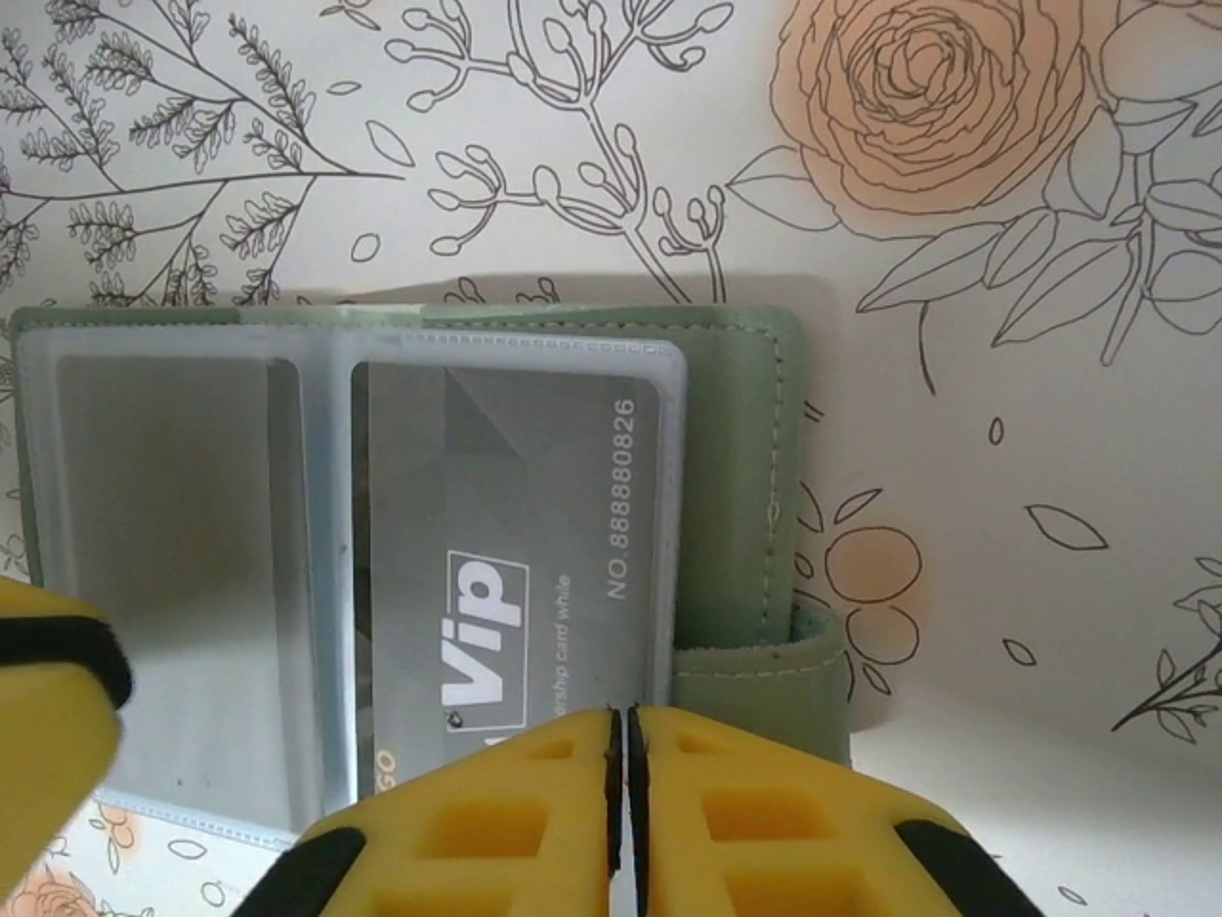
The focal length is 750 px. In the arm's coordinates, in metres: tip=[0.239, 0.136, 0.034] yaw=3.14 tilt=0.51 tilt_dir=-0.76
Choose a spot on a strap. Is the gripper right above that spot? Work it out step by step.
Strap: at (783, 692)
Going straight down, the gripper lands at: (652, 710)
Offset right in the image ≈ 0.018 m
Offset up in the image ≈ 0.004 m
Image right, in the arm's axes = (cos(yaw), sin(yaw)) = (cos(3.14), sin(3.14)) = (-1.000, 0.002)
Image up, in the arm's axes = (-sin(yaw), cos(yaw)) = (-0.002, -1.000)
Move = offset right × image right + offset up × image up = 0.018 × (-1.000, 0.002) + 0.004 × (-0.002, -1.000) = (-0.018, -0.004) m
Goal = tip + move = (0.239, 0.136) + (-0.018, -0.004) = (0.221, 0.132) m
Distance to move = √((-0.018)² + (-0.004)²) = 0.018 m
Lined up (within 0.02 m)? 0.018 < 0.02, so yes
